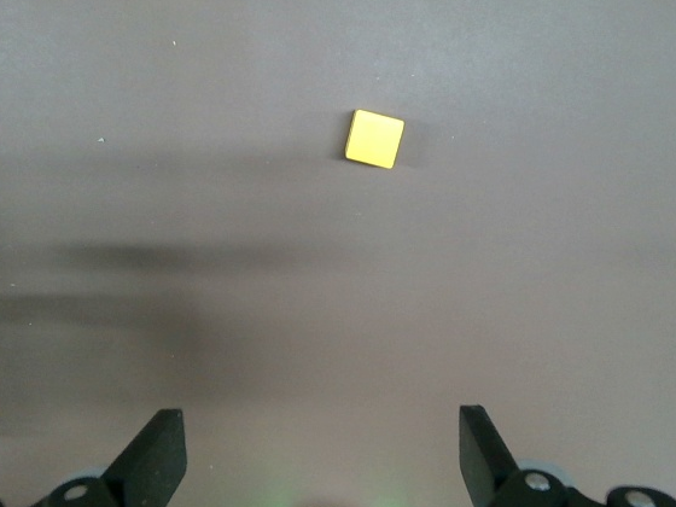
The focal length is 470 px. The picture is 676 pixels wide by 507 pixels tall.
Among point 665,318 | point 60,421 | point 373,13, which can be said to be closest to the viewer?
point 373,13

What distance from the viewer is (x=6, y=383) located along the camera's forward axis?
24.48 inches

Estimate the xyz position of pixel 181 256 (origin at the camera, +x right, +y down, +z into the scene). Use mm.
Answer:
(-187, 3, 565)

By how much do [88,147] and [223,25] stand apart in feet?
0.670

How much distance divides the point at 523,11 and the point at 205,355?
1.790 ft

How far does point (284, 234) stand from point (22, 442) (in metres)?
0.470

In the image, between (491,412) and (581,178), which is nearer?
(581,178)

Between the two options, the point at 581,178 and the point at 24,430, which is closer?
the point at 581,178

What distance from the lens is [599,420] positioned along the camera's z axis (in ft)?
2.057

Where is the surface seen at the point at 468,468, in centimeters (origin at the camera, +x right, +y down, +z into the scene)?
(3.8, 6.2, 13.3)

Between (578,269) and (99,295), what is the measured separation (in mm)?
590

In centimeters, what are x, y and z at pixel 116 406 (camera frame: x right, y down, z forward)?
(-29.4, 20.3, 63.1)

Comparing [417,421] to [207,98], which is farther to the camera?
[417,421]

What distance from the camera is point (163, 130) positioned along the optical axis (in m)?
0.521

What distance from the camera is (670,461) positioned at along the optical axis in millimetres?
646

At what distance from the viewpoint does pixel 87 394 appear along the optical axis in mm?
625

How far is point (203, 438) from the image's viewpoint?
2.116 ft

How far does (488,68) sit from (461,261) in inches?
8.69

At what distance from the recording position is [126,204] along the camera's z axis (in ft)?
1.795

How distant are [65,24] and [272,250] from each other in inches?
12.67

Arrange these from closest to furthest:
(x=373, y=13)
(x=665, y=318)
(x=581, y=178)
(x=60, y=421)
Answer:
(x=373, y=13) < (x=581, y=178) < (x=665, y=318) < (x=60, y=421)

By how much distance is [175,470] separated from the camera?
144mm

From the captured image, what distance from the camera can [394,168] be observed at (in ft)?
1.736
